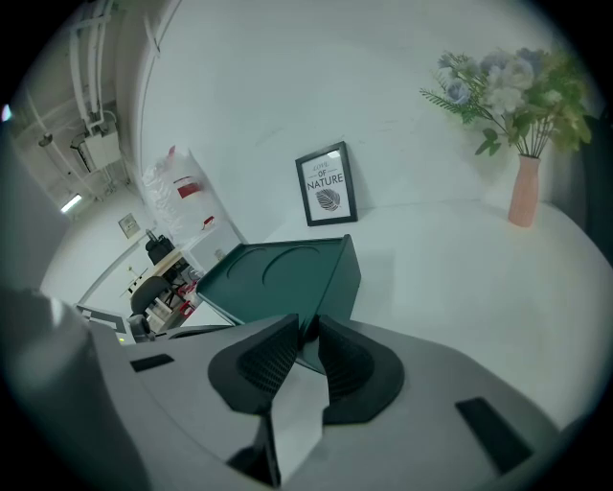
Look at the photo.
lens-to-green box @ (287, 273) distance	162 mm
